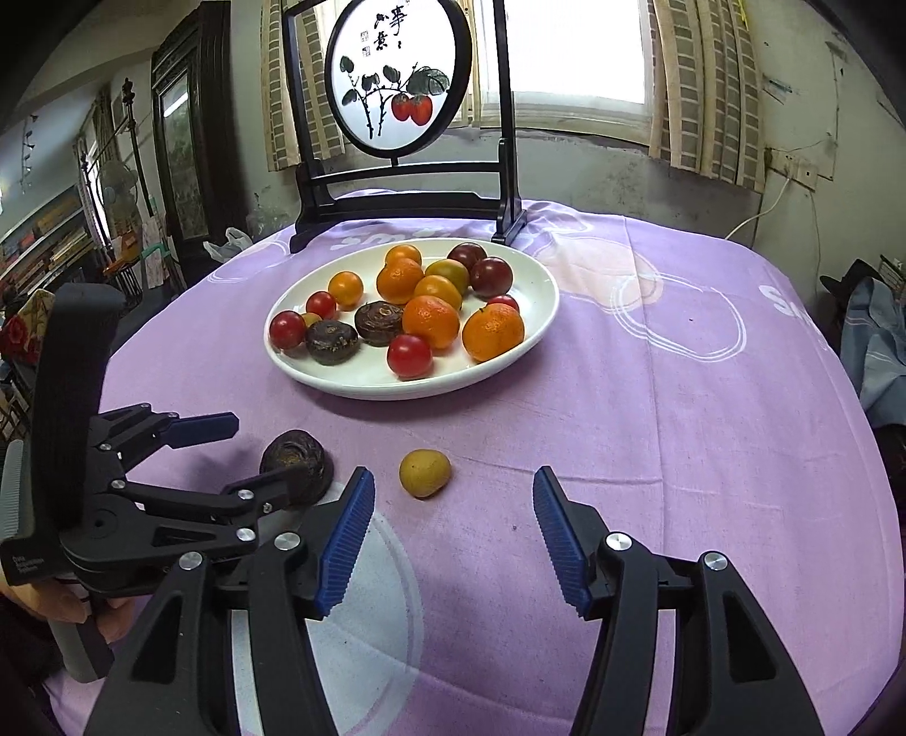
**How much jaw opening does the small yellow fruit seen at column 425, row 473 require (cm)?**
2.9 centimetres

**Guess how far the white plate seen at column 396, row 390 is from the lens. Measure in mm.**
198 millimetres

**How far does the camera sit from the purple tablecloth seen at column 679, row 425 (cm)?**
19.9 centimetres

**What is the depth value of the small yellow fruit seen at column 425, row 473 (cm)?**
17.6 centimetres

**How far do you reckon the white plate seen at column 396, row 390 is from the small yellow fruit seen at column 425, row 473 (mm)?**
51 millimetres

